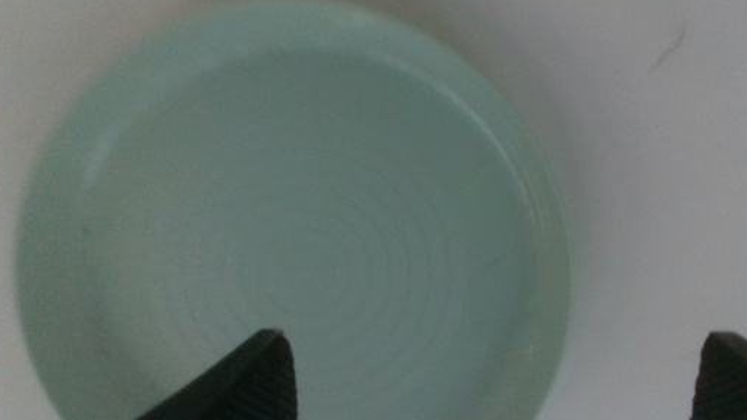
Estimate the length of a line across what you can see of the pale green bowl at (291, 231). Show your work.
Actual size ≈ 19.2 cm
Opposite edges: (16, 232), (564, 232)
Size in the image = 564 − 16 = 548 px
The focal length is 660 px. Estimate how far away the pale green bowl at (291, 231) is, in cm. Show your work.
Depth = focal length × actual size / size in the image = 660 × 19.2 / 548 = 23.1 cm
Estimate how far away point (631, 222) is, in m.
0.233
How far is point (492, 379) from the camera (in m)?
0.235
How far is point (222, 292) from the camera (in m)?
0.237
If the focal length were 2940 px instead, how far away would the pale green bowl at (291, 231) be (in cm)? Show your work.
Depth = focal length × actual size / size in the image = 2940 × 19.2 / 548 = 103.0 cm
